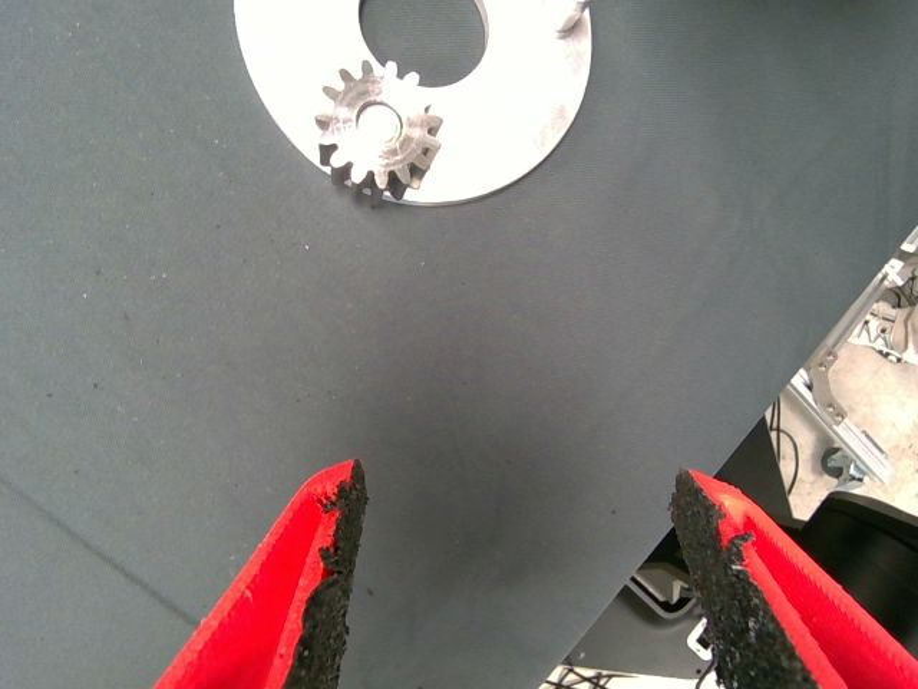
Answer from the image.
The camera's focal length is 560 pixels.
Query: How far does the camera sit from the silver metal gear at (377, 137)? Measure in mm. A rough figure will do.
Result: 190 millimeters
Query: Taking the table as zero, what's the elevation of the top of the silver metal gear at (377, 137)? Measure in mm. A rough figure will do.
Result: 28 millimeters
